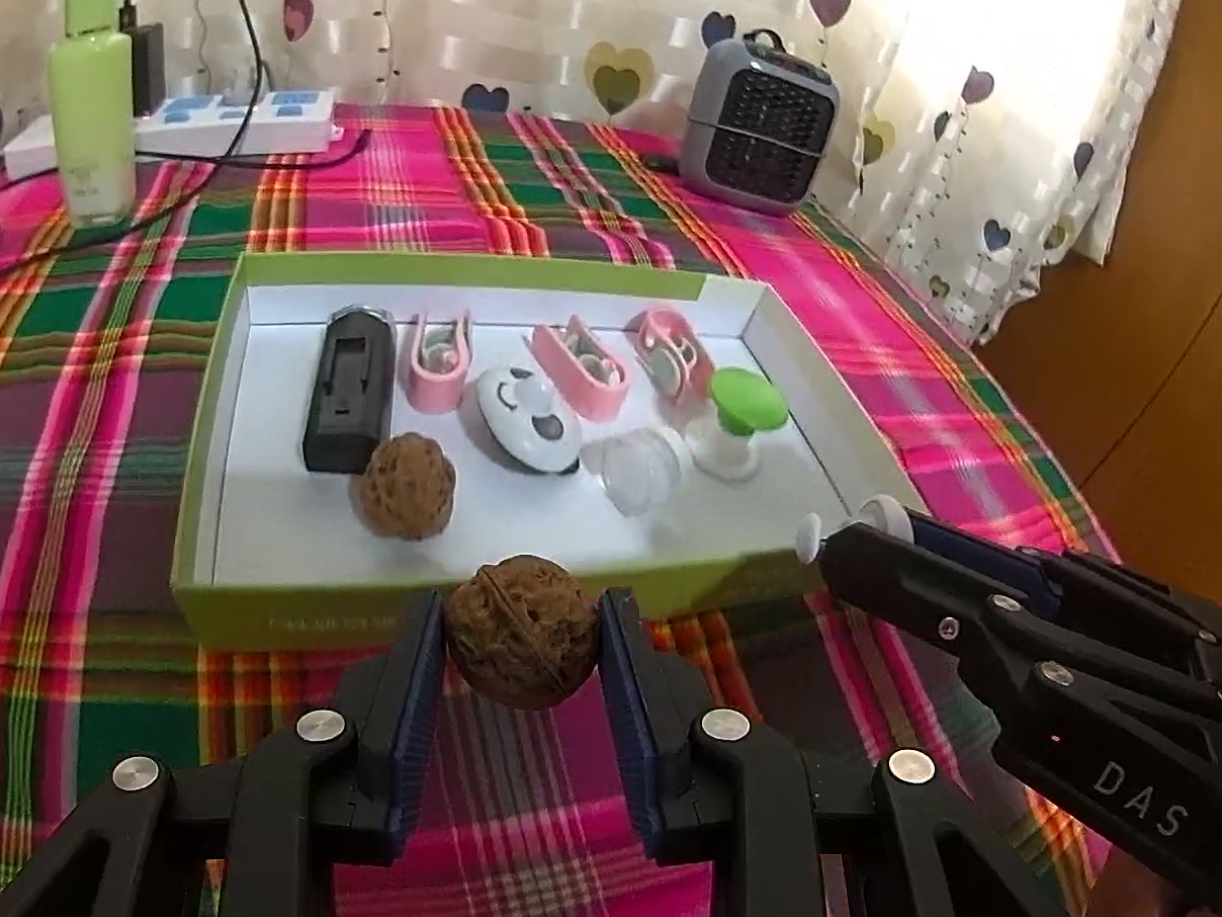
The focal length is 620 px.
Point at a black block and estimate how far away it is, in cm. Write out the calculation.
Pixel: (349, 403)
Opposite edges: (312, 384), (393, 399)
Size in the image = √((393 − 312)² + (399 − 384)²) = 82 px
Physical size ≈ 2.8 cm
Depth = focal length × physical size ÷ size in the image = 620 × 2.8 ÷ 82 = 21.2 cm
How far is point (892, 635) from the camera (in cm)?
19.7
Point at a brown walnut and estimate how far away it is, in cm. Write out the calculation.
Pixel: (523, 643)
Opposite edges: (472, 577), (575, 690)
Size in the image = √((575 − 472)² + (690 − 577)²) = 153 px
Physical size ≈ 2.8 cm
Depth = focal length × physical size ÷ size in the image = 620 × 2.8 ÷ 153 = 11.3 cm
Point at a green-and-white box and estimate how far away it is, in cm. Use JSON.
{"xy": [360, 616], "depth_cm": 14.5}
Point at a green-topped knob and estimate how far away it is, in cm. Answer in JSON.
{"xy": [744, 418], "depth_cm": 21.3}
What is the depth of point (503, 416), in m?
0.20
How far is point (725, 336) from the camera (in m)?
0.30
